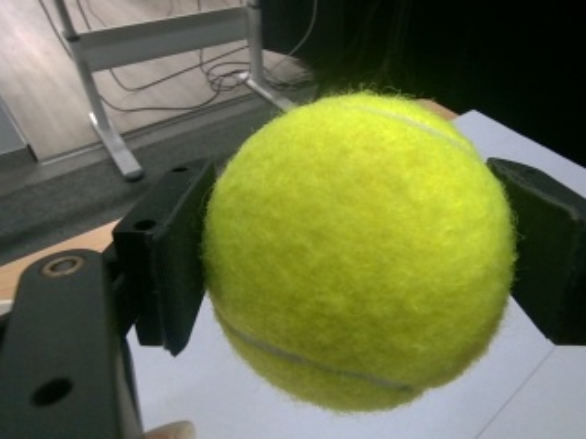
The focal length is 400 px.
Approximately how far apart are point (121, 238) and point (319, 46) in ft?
6.667

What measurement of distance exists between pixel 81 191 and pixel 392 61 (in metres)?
1.281

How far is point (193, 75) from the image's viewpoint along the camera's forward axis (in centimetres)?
222.4

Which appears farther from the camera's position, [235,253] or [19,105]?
[19,105]

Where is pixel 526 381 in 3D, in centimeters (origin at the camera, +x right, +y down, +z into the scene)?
(19.3, 13.4, 31.2)

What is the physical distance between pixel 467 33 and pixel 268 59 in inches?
51.58

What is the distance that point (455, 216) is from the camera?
7.4cm

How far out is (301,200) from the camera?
0.251 feet

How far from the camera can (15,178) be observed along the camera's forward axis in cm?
156.7

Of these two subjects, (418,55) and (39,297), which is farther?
(418,55)

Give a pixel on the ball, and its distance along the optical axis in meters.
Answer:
[358, 251], 0.073 meters

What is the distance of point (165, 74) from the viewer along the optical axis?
7.334ft

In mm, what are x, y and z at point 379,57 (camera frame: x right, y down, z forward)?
(386, -717, 1729)

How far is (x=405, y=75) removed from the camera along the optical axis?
5.222ft

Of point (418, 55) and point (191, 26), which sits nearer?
point (418, 55)

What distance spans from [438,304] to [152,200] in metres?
0.065

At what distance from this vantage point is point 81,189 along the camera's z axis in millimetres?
1530

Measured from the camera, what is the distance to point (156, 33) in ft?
5.403
